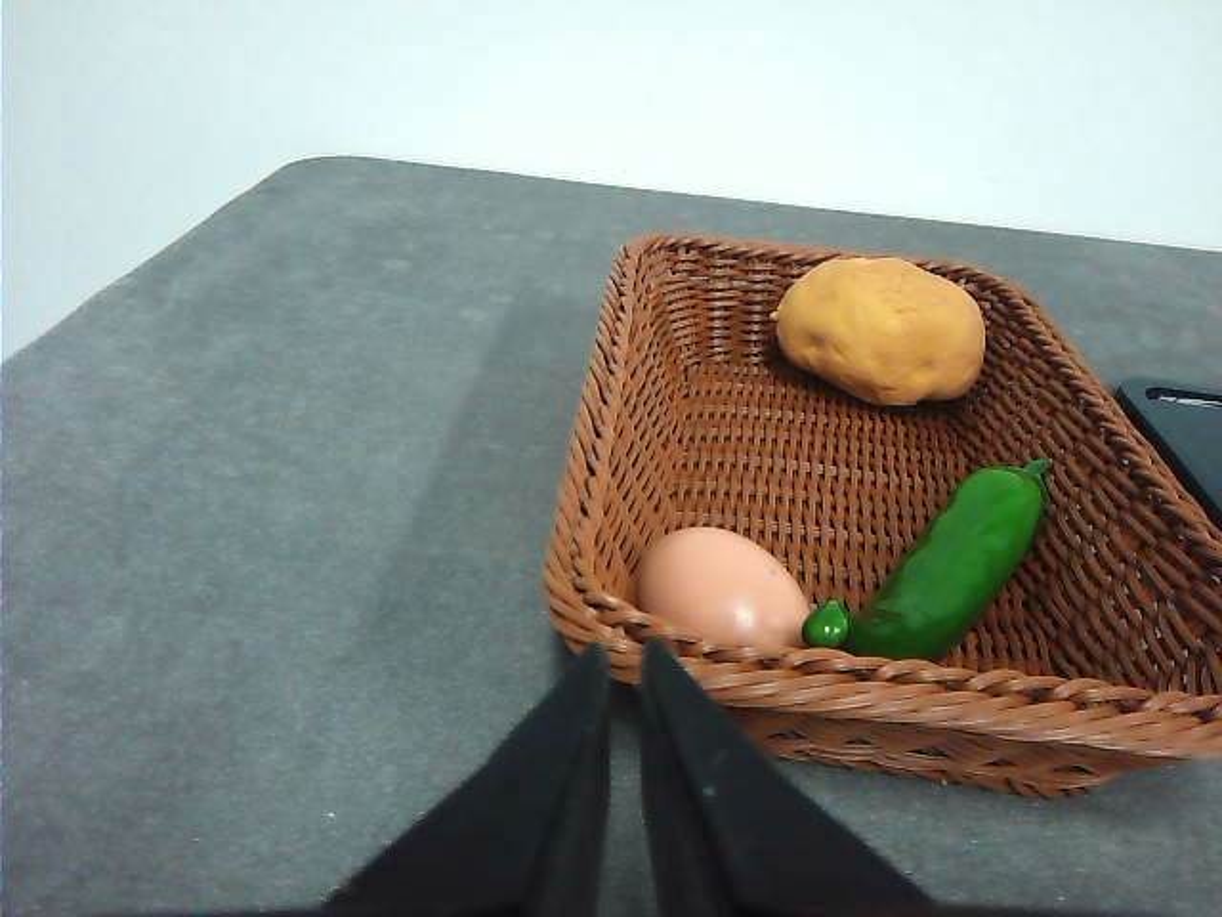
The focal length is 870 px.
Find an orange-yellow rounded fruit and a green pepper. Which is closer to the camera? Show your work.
Orange-yellow rounded fruit: at (881, 325), depth ≈ 37.1 cm
Green pepper: at (957, 568), depth ≈ 27.3 cm
Depths: 27.3 < 37.1
Closer: green pepper
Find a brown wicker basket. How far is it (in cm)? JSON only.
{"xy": [1058, 705], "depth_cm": 19.7}
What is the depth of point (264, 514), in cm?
31.9
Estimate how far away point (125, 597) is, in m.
0.278
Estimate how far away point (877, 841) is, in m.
0.234
